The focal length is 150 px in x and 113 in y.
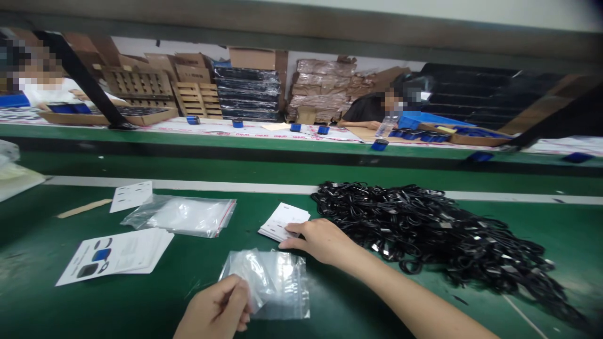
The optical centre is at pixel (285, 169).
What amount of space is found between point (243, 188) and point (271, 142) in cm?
37.5

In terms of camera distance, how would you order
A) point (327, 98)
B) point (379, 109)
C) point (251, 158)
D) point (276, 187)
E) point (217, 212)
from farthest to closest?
1. point (327, 98)
2. point (379, 109)
3. point (251, 158)
4. point (276, 187)
5. point (217, 212)

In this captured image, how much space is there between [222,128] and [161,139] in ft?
0.916

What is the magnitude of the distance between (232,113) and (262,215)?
2947mm

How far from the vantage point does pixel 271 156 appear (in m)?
0.632

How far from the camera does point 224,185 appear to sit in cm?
40.0

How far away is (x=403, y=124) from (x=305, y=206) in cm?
143.1

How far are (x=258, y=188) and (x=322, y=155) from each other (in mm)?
377

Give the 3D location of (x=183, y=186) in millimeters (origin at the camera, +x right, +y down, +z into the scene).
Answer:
(-273, 59, 396)

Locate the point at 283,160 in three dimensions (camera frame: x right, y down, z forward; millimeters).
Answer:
(-4, -52, 638)

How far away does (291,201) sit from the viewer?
37.0 centimetres

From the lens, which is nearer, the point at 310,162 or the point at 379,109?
the point at 310,162

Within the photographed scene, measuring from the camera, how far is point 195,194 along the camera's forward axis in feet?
1.209

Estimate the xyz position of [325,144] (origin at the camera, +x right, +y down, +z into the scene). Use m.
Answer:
(0.202, -0.160, 0.721)

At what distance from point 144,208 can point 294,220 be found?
1.055 ft

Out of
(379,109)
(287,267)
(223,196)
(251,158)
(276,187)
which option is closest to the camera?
(287,267)

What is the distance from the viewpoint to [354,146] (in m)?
0.728

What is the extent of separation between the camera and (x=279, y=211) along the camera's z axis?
1.126 ft

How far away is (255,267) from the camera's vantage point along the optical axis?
0.707ft

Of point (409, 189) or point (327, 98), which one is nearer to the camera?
point (409, 189)

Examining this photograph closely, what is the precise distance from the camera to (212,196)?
0.366 meters

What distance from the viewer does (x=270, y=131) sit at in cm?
81.2
